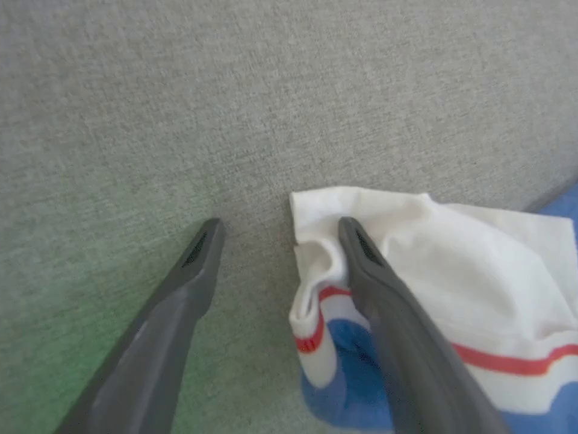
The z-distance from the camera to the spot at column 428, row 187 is 11.8 centimetres.
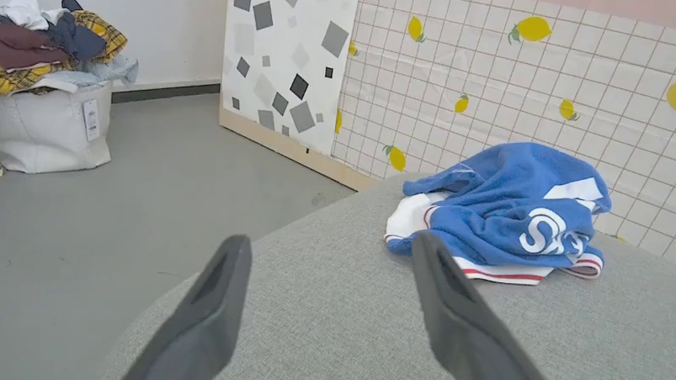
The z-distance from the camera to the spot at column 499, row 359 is 6.9 centimetres.
